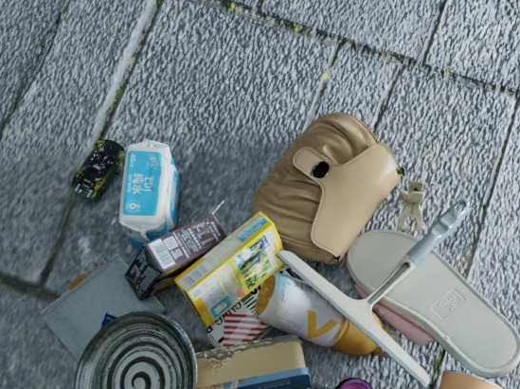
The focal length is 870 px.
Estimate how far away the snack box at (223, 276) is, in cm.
109.7
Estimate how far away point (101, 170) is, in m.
1.172
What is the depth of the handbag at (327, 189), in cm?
115.9
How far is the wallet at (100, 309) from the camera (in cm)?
114.1
